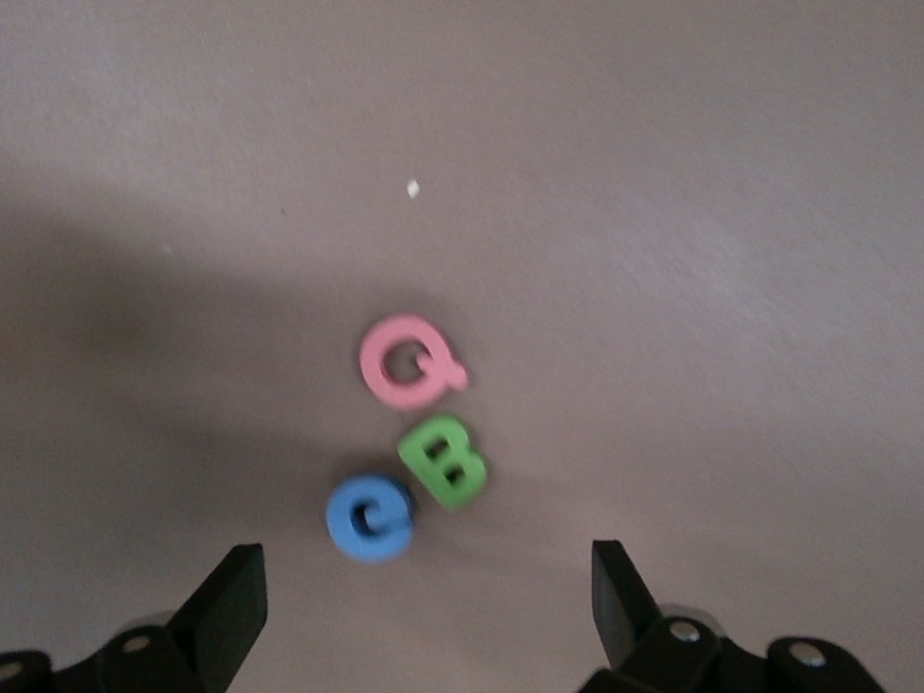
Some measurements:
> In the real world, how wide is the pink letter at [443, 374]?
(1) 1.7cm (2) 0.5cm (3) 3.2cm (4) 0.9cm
3
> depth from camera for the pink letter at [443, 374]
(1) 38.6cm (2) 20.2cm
2
